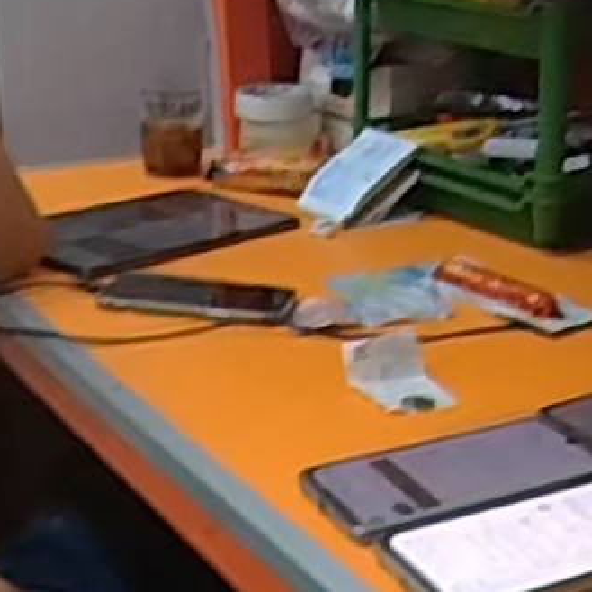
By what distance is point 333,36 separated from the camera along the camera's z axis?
4.306 ft

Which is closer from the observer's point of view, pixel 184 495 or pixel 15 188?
pixel 184 495

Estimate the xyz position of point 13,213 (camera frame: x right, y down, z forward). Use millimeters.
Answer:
(-219, -64, 989)

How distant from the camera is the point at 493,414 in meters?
0.778

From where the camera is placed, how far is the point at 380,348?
2.690ft

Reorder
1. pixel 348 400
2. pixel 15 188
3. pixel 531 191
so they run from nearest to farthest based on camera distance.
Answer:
pixel 348 400 < pixel 15 188 < pixel 531 191

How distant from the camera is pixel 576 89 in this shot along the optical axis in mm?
1280

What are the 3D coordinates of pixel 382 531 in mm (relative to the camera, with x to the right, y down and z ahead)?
(44, 121, 622)

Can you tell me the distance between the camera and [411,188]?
118.3 cm

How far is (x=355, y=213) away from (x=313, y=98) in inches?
10.51

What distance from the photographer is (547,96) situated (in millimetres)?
1042

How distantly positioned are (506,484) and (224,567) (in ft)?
0.535

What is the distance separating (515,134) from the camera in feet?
4.012

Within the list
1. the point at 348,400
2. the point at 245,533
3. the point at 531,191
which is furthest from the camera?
the point at 531,191

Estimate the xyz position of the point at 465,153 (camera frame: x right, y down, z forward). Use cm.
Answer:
(17.1, -14.4, 123.4)

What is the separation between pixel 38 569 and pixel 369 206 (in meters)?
0.450

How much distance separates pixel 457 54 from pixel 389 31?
14.3 centimetres

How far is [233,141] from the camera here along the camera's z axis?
140.7 cm

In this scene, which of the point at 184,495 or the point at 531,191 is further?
the point at 531,191

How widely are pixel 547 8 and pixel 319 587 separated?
601 mm

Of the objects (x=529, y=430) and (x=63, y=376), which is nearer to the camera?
(x=529, y=430)

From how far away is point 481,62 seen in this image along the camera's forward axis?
1304mm

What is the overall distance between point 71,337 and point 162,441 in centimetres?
20.2
